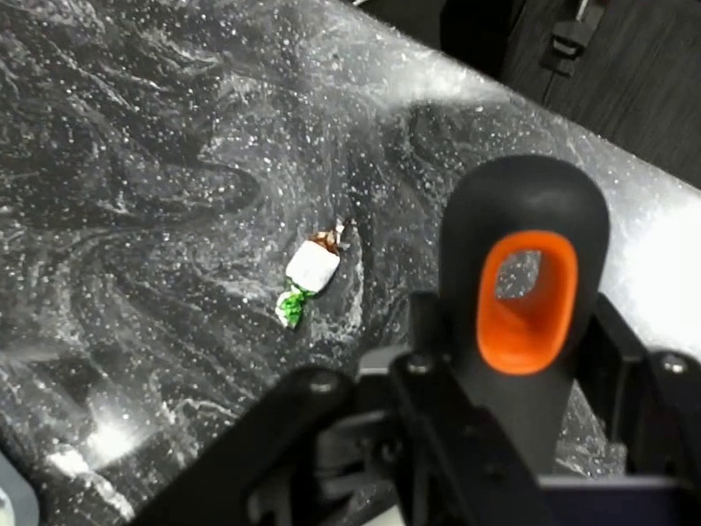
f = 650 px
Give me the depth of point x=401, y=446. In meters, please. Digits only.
0.120
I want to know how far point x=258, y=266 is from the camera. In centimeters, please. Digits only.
34.1
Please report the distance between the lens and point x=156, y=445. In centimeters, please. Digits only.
34.2
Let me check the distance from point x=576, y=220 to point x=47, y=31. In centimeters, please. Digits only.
33.9
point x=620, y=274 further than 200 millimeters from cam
Yes
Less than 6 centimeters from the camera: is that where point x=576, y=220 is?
No
